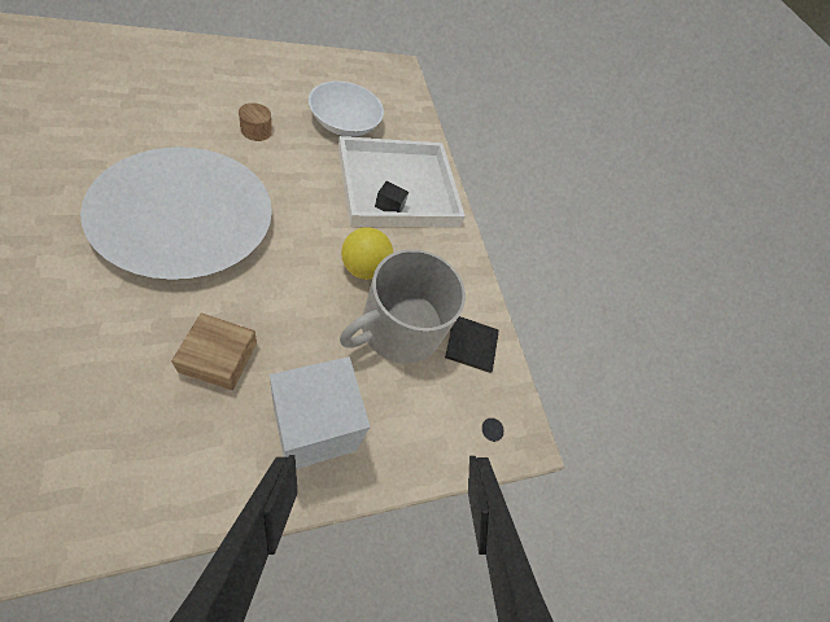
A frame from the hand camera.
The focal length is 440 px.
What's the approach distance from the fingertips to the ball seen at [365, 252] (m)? 0.312 m
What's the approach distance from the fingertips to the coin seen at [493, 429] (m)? 0.254 m
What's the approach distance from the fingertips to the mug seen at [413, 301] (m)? 0.338 m
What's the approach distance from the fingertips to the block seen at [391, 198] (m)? 0.404 m
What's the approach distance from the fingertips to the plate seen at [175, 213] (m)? 0.348 m
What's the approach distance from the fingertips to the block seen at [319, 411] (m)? 0.157 m
